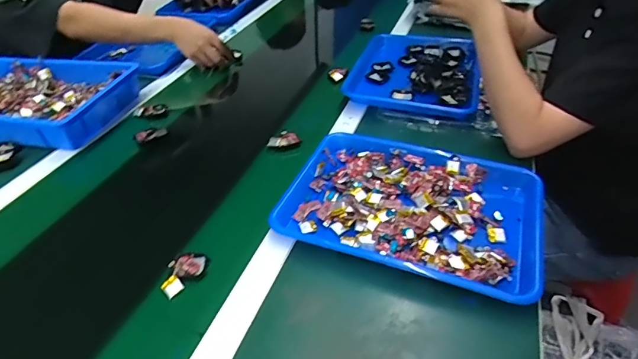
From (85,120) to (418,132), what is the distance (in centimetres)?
59.0

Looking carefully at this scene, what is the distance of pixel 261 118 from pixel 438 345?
1.87m

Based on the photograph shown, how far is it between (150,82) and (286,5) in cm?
91.7

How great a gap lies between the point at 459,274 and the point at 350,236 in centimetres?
14.0

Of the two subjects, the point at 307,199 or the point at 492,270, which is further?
the point at 307,199

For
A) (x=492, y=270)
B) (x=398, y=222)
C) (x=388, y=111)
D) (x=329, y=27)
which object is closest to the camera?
(x=492, y=270)

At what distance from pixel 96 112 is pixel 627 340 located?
100.3 centimetres

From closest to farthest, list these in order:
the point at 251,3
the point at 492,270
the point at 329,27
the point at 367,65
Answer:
the point at 492,270 < the point at 367,65 < the point at 251,3 < the point at 329,27

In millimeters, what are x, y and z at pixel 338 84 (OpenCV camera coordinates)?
(41, -201, 918)

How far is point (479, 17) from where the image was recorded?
663 millimetres

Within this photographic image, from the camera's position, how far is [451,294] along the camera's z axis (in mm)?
483

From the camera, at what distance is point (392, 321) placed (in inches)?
18.74

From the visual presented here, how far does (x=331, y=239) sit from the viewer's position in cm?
54.7

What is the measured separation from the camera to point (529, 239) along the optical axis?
1.811ft

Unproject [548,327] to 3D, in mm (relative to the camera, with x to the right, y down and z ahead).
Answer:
(410, 264, 778)

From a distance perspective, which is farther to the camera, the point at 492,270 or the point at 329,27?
the point at 329,27

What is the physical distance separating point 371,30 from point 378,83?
0.33m

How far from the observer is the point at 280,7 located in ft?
5.75

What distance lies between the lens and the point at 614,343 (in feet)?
2.40

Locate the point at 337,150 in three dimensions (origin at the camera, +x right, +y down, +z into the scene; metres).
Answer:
(0.030, -0.048, 0.711)

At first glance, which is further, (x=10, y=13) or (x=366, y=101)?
(x=10, y=13)

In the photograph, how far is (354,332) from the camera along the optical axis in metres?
0.47

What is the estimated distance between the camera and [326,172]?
67.4cm
